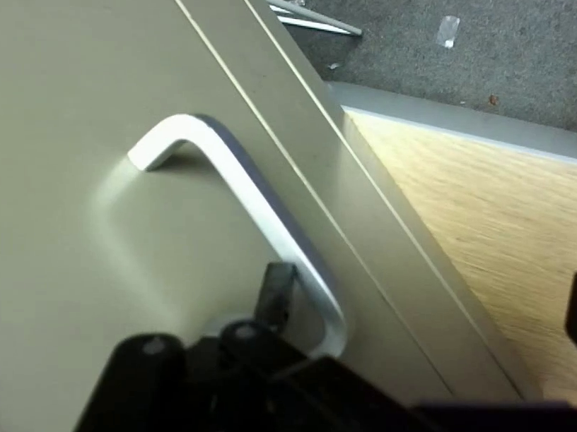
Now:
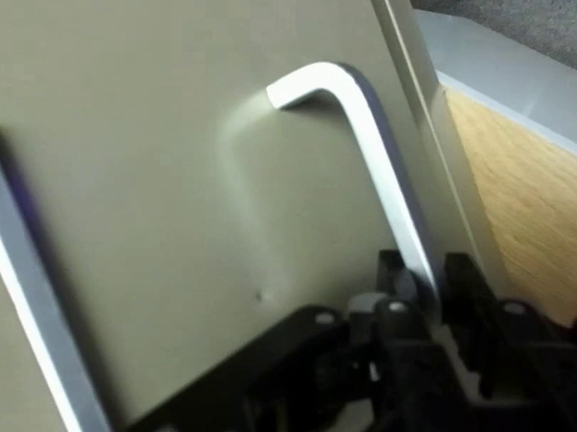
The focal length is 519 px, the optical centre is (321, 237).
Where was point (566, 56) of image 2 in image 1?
[441, 97]
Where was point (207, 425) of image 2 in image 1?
on the gripper
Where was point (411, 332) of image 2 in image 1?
on the gripper
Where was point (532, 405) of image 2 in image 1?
on the gripper
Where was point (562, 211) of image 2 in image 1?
[492, 200]
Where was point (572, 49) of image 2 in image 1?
[444, 89]
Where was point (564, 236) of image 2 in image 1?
[502, 223]
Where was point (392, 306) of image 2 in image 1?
on the gripper
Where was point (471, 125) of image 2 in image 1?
[385, 143]
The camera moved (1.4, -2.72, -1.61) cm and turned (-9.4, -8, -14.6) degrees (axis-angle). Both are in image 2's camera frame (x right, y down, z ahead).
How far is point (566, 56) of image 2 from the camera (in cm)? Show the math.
Same point in image 1: (441, 97)
Lens distortion: small
Corrected for the turn = (441, 97) rotated by (9.4, 8, 14.6) degrees = (576, 41)
Parallax in y = 41 - 56 = -15 px
Pixels from centre = 41 - 237 = -196 px
Depth = (focal length · move down - pixels from centre · move ahead) / parallax = (519 · (-2.72) - (-196) · (-1.61)) / (-15) = (-1411.68 - 315.56) / (-15) = -1727.24 / (-15) = 115.1 cm
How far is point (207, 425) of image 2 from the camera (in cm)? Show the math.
Same point in image 1: it moves with the camera, so can't triangulate
Depth by eye ≈ 8.8 cm
